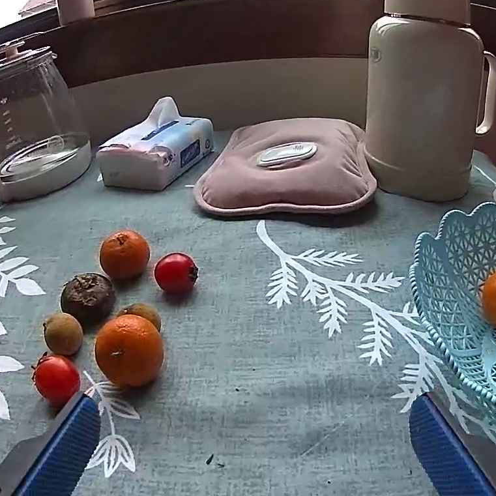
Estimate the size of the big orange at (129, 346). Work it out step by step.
True span ≈ 3.9 cm
Edges: (129, 314), (129, 386)
Apparent span = 386 - 314 = 72 px
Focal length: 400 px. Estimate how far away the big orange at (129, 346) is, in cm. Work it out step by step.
Distance from the camera = focal length * true span / apparent span = 400 * 3.9 / 72 = 21.7 cm
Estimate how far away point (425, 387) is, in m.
0.199
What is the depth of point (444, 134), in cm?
33.8
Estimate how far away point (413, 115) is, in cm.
33.8
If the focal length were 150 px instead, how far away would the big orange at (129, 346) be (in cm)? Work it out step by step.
Distance from the camera = focal length * true span / apparent span = 150 * 3.9 / 72 = 8.1 cm
